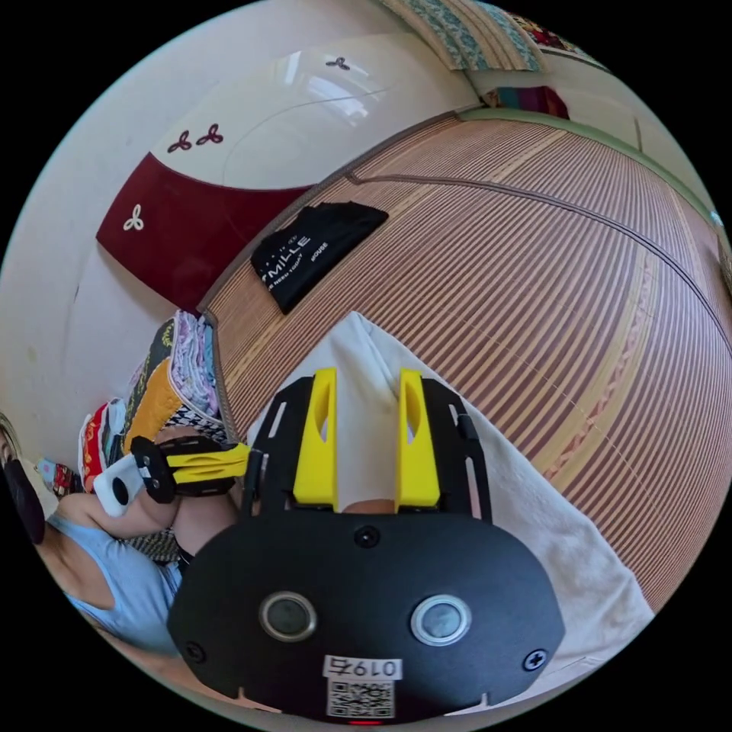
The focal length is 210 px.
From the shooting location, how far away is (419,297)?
1.116 feet

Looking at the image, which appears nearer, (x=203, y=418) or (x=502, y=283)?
(x=502, y=283)

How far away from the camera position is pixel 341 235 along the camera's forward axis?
20.87 inches

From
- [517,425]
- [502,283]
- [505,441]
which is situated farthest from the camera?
[502,283]

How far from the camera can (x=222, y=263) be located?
73.9 centimetres

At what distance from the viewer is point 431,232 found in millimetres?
393

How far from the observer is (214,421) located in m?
0.581

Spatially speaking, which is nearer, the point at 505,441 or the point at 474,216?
the point at 505,441

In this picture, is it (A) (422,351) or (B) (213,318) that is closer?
(A) (422,351)

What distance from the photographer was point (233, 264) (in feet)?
2.488

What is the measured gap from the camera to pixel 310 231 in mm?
638

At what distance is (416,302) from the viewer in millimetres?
341

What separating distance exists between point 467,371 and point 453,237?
289 mm

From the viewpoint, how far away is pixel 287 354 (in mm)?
462

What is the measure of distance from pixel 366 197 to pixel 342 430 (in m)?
0.786

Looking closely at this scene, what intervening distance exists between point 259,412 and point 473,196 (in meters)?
0.721

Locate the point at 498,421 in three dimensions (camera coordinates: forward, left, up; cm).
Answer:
(21.5, -14.9, -5.8)

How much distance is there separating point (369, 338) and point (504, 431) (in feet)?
0.680

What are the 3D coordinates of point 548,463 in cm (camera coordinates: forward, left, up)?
(16.9, -19.4, -10.0)

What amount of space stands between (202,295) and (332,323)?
0.807m

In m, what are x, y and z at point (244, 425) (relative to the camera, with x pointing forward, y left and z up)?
(0.462, 0.303, -0.133)

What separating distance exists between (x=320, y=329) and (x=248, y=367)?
0.258 metres

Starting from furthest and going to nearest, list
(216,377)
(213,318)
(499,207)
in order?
(213,318), (216,377), (499,207)
